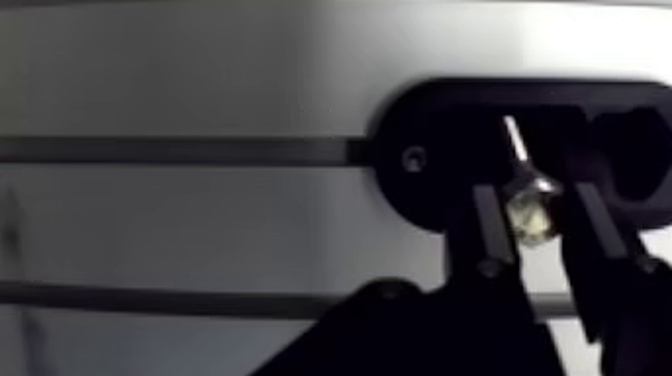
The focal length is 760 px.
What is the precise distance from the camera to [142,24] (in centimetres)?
21.6

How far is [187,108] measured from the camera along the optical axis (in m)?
0.221

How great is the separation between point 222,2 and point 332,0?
0.105 feet

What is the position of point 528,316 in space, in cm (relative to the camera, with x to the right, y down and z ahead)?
(3.0, 2.1, 11.6)

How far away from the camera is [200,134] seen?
22.3 cm

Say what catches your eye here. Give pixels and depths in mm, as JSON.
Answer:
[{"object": "black oval plate", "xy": [430, 145], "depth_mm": 210}]

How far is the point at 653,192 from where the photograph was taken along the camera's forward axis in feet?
0.680

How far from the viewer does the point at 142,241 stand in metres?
0.233

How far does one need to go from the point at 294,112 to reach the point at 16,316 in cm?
12.3

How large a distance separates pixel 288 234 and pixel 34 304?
3.73 inches

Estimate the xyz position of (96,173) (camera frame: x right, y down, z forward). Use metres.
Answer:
(-0.075, -0.004, 0.228)

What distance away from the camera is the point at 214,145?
230 millimetres

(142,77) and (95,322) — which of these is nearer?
(142,77)

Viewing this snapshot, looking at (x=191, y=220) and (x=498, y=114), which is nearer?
(x=498, y=114)

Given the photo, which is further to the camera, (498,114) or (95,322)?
(95,322)

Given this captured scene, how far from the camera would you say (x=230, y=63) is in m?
0.217

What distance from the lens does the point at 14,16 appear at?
21.7cm

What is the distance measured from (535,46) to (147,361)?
161mm
